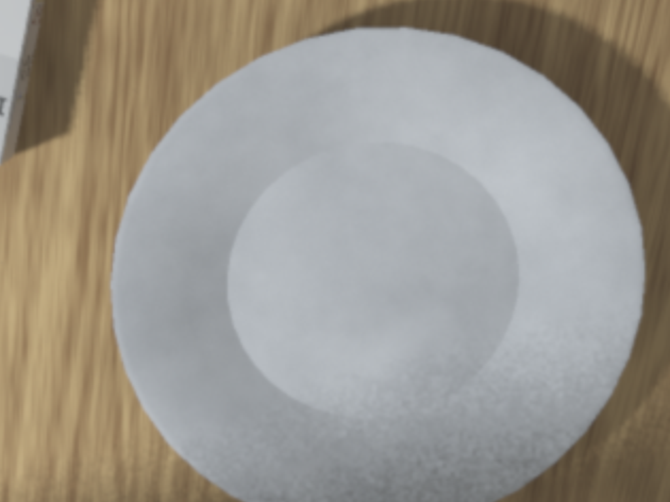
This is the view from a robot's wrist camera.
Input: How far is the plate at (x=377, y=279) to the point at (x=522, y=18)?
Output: 12.0 centimetres.
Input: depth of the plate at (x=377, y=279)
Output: 39.3 centimetres.
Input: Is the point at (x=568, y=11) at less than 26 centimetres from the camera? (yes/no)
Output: No.
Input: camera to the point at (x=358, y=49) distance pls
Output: 35.0 centimetres.
